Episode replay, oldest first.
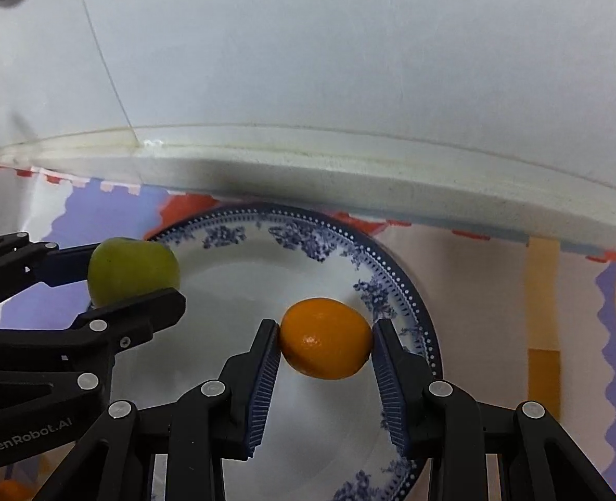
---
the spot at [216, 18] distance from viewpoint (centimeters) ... 13.9
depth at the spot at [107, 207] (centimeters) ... 25.4
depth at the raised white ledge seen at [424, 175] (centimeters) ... 17.7
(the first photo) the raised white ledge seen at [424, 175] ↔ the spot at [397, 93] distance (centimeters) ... 5.2
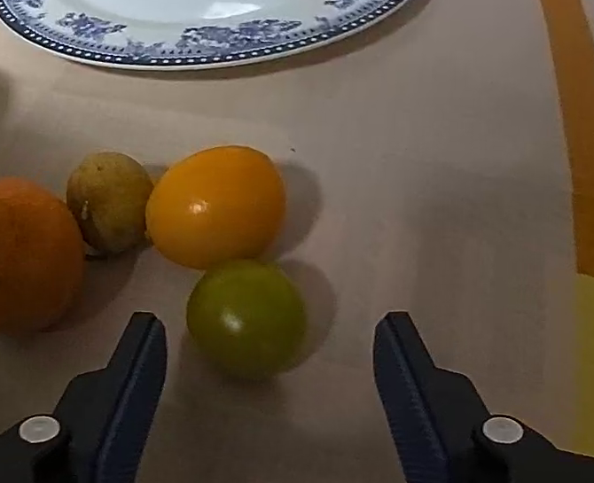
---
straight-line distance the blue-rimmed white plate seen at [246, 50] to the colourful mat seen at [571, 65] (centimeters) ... 13.5
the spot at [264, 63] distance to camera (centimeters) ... 19.1
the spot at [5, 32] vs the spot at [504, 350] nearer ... spot at [504, 350]
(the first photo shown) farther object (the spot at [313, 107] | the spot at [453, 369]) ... spot at [313, 107]
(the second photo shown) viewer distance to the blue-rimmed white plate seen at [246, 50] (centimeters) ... 17.9
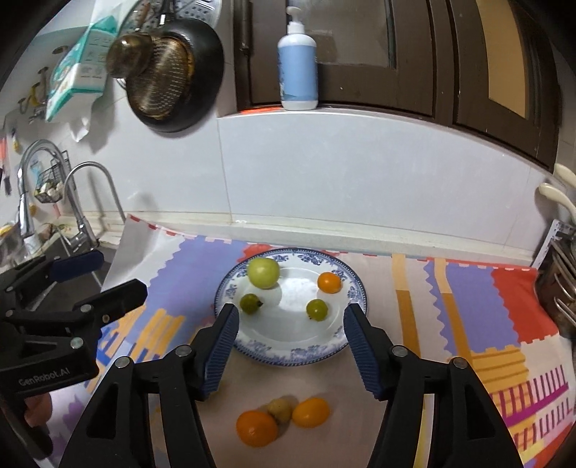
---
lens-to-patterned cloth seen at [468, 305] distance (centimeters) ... 27.6
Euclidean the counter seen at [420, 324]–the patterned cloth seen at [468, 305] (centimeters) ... 11.5
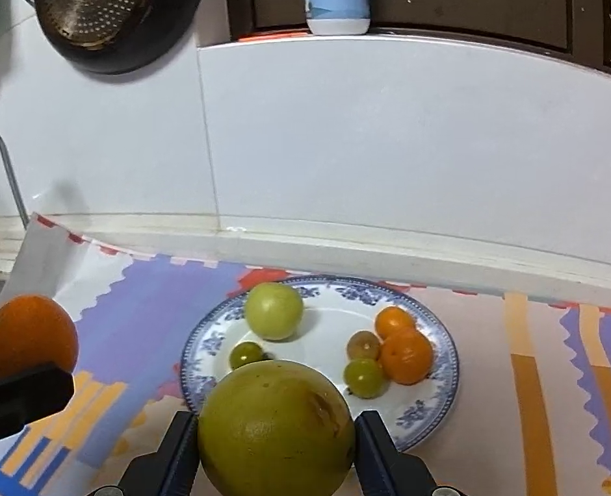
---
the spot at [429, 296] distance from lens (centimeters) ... 37.2
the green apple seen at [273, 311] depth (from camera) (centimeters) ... 31.5
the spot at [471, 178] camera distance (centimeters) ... 34.6
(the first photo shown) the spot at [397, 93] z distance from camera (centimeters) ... 15.1
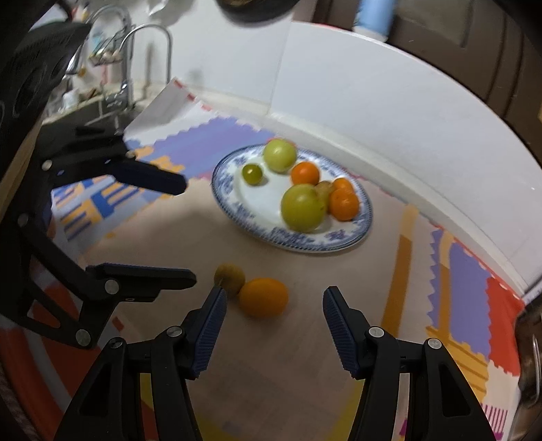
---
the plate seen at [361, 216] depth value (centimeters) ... 26.0
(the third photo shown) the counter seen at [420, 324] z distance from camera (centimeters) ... 26.6
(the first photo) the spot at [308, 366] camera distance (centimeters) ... 11.1
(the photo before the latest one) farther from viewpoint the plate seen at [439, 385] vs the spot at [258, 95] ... spot at [258, 95]
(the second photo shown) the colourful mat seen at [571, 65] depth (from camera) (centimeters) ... 19.9
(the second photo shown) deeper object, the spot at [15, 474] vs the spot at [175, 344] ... spot at [175, 344]
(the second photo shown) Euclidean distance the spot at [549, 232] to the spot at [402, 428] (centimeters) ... 9.8
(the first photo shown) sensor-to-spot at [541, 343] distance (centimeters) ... 14.6
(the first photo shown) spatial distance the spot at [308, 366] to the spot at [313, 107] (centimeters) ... 14.1
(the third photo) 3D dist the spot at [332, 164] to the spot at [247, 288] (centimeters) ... 23.4
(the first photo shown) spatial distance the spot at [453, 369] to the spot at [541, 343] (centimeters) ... 6.1
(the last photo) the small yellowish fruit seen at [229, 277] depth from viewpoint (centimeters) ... 15.8
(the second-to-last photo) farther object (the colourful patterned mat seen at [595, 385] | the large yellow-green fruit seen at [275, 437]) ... colourful patterned mat
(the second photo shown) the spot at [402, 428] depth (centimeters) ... 9.3
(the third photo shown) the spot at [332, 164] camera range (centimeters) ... 32.4
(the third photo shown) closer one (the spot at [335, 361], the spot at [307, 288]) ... spot at [335, 361]
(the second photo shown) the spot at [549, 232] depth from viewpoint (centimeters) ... 16.1
